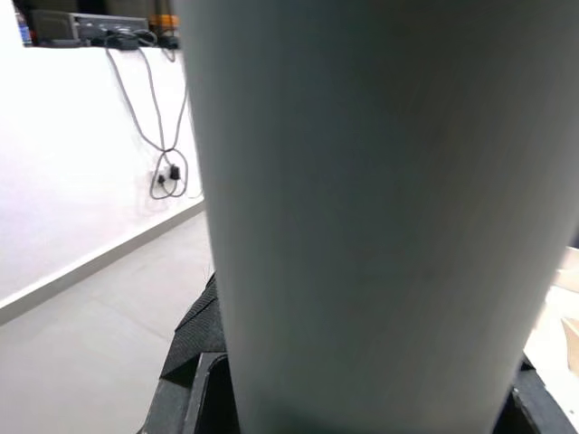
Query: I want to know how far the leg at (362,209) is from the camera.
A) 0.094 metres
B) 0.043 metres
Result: B
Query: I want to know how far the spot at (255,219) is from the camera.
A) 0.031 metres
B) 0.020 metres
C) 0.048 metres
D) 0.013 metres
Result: C
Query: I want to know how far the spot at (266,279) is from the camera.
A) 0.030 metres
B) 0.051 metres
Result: B
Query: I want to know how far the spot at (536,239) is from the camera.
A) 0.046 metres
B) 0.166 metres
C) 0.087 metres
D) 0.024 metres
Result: A
